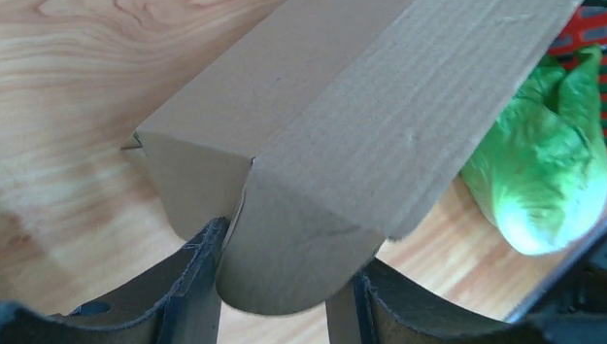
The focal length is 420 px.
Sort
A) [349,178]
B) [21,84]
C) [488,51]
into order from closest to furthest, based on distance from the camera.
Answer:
[349,178] < [488,51] < [21,84]

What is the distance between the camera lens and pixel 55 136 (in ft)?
0.707

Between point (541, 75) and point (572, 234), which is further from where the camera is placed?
point (572, 234)

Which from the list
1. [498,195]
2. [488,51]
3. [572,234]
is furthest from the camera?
[572,234]

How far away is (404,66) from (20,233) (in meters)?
0.203

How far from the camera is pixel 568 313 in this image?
17.99 inches

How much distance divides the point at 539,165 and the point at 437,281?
132 millimetres

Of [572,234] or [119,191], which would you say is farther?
[572,234]

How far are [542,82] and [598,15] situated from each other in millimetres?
104

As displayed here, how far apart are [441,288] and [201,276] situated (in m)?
0.321

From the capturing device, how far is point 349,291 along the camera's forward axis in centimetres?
9.7

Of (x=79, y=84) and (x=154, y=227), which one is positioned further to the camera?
(x=154, y=227)

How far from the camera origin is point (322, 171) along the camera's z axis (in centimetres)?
11.8

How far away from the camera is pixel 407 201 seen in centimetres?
10.8

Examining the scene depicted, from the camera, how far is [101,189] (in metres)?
0.228

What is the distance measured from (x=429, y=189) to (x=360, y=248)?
0.023 metres

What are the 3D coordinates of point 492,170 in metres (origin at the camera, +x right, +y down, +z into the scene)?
(0.140, -0.001, 0.319)

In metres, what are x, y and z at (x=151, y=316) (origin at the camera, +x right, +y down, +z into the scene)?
(-0.024, 0.023, 0.064)

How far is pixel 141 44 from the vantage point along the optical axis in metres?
0.239

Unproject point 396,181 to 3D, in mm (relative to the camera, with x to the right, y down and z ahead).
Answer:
(24, 2, 112)

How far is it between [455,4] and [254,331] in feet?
0.741

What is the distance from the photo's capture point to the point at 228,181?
14.1cm

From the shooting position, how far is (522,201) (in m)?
0.324
